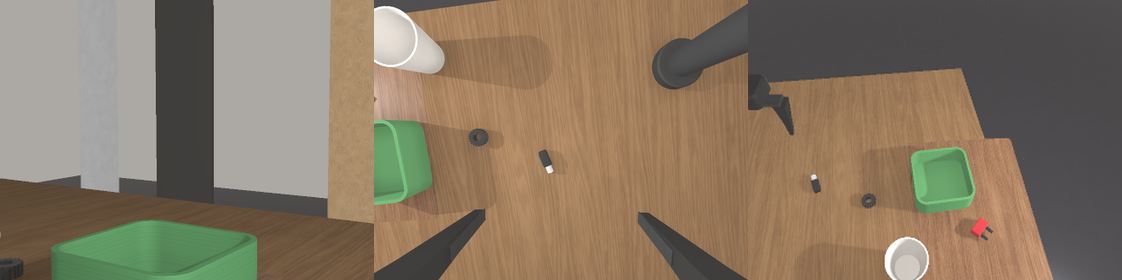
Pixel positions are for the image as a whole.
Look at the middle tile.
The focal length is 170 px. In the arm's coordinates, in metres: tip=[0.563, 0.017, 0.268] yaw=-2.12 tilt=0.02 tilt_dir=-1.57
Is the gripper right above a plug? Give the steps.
Plug: pixel (546, 160)
Going straight down, the gripper lands at: (560, 153)
Offset right in the image ≈ -0.029 m
Offset up in the image ≈ -0.014 m
Image right, in the arm's axes = (cos(yaw), sin(yaw)) = (cos(-2.12), sin(-2.12)) = (-0.522, -0.853)
Image up, in the arm's axes = (-sin(yaw), cos(yaw)) = (0.853, -0.522)
Move = offset right * image right + offset up * image up = -0.029 * (-0.522, -0.853) + (-0.014) * (0.853, -0.522) = (0.003, 0.032) m
Target = tip + move = (0.563, 0.017) + (0.003, 0.032) = (0.566, 0.049) m
Length of the move = sqrt(0.003^2 + 0.032^2) = 0.032 m
Lined up (within 0.02 m)? 0.032 >= 0.02, so no
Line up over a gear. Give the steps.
Gear: pixel (474, 139)
Going straight down, the gripper lands at: (560, 153)
Offset right in the image ≈ -0.171 m
Offset up in the image ≈ 0.027 m
Image right, in the arm's axes = (cos(yaw), sin(yaw)) = (cos(-2.12), sin(-2.12)) = (-0.522, -0.853)
Image up, in the arm's axes = (-sin(yaw), cos(yaw)) = (0.853, -0.522)
Move = offset right * image right + offset up * image up = -0.171 * (-0.522, -0.853) + 0.027 * (0.853, -0.522) = (0.112, 0.132) m
Target = tip + move = (0.563, 0.017) + (0.112, 0.132) = (0.675, 0.149) m
Length of the move = sqrt(0.112^2 + 0.132^2) = 0.173 m
Lined up to begin with (within 0.02 m)? 0.173 >= 0.02, so no
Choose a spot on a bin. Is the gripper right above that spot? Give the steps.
Bin: pixel (407, 159)
Going straight down, the gripper lands at: (560, 153)
Offset right in the image ≈ -0.273 m
Offset up in the image ≈ -0.008 m
Image right, in the arm's axes = (cos(yaw), sin(yaw)) = (cos(-2.12), sin(-2.12)) = (-0.522, -0.853)
Image up, in the arm's axes = (-sin(yaw), cos(yaw)) = (0.853, -0.522)
Move = offset right * image right + offset up * image up = -0.273 * (-0.522, -0.853) + (-0.008) * (0.853, -0.522) = (0.136, 0.237) m
Target = tip + move = (0.563, 0.017) + (0.136, 0.237) = (0.699, 0.254) m
Length of the move = sqrt(0.136^2 + 0.237^2) = 0.273 m
Lined up (within 0.02 m)? 0.273 >= 0.02, so no
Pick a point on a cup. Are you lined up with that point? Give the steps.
Cup: pixel (402, 42)
Going straight down, the gripper lands at: (560, 153)
Offset right in the image ≈ -0.287 m
Offset up in the image ≈ 0.202 m
Image right, in the arm's axes = (cos(yaw), sin(yaw)) = (cos(-2.12), sin(-2.12)) = (-0.522, -0.853)
Image up, in the arm's axes = (-sin(yaw), cos(yaw)) = (0.853, -0.522)
Move = offset right * image right + offset up * image up = -0.287 * (-0.522, -0.853) + 0.202 * (0.853, -0.522) = (0.322, 0.139) m
Target = tip + move = (0.563, 0.017) + (0.322, 0.139) = (0.885, 0.156) m
Length of the move = sqrt(0.322^2 + 0.139^2) = 0.351 m
Lined up (within 0.02 m)? 0.351 >= 0.02, so no
